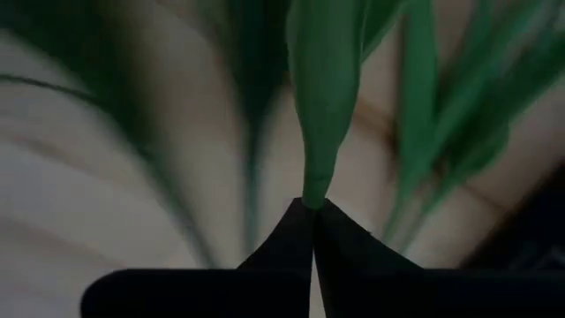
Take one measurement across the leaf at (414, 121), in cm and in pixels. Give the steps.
Actual size: about 1.7 cm
Edges: (400, 120), (433, 124)
Apparent size = sqrt((433 - 400)^2 + (124 - 120)^2) = 33 px
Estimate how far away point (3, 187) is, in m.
0.145
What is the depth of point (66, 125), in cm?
13.5
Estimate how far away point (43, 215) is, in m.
0.152
